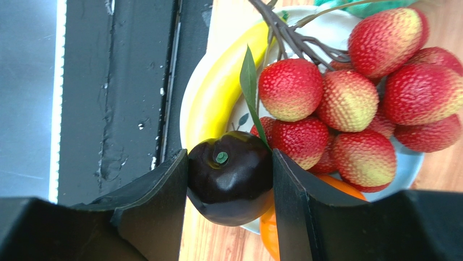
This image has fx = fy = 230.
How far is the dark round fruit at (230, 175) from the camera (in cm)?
13.8
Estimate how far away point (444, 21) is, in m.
0.187
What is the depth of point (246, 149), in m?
0.136
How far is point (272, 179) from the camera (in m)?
0.139
